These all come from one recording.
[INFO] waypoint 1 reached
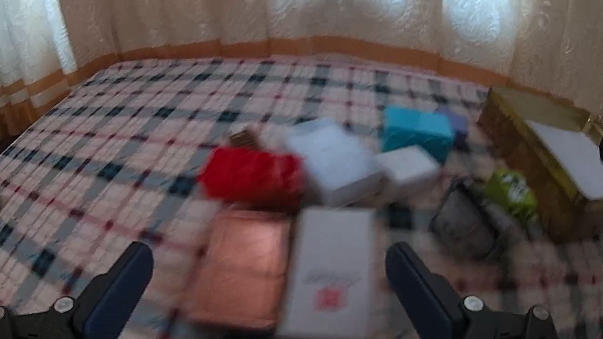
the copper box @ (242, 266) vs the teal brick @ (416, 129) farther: the teal brick
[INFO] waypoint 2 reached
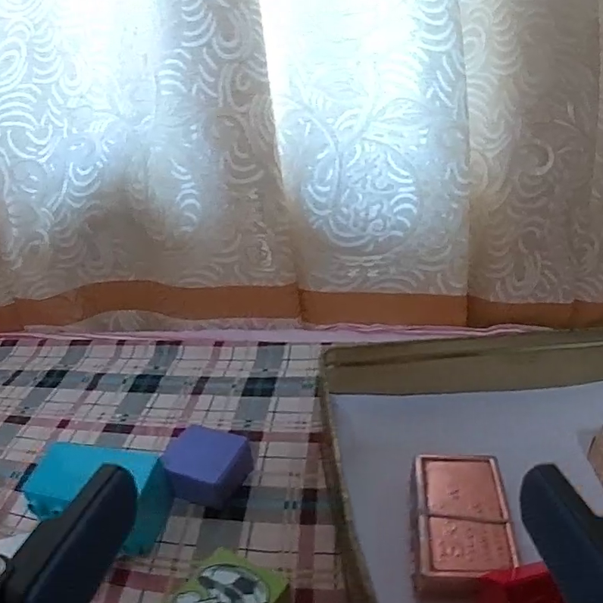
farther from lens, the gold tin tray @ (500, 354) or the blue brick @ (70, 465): the gold tin tray
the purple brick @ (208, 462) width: 4 centimetres
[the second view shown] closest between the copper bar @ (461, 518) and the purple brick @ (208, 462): the copper bar
